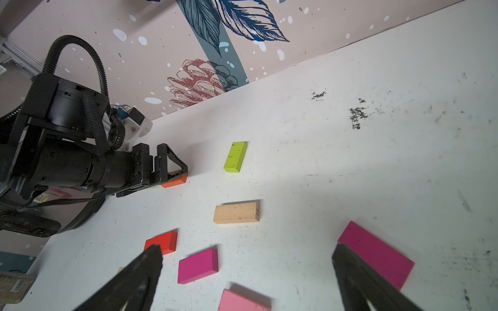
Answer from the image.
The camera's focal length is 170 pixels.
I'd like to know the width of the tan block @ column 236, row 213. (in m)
Around 0.027 m
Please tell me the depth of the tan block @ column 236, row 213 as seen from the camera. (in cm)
Around 27.5 cm
